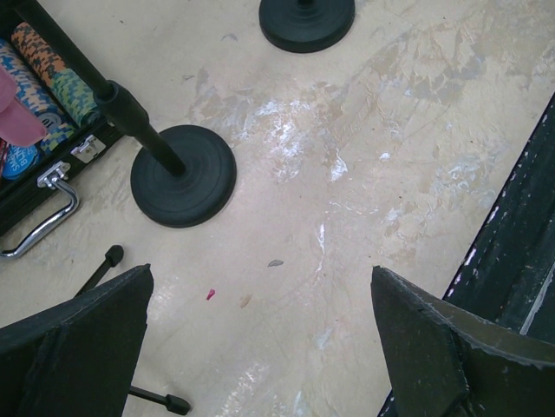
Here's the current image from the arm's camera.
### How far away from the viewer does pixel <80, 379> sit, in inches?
About 4 in

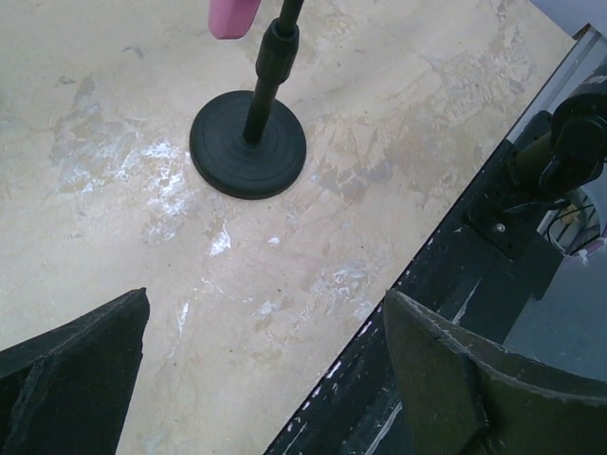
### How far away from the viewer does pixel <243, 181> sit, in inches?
About 14 in

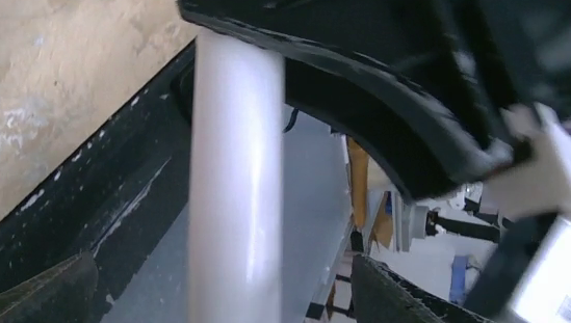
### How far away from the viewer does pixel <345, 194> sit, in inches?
About 36 in

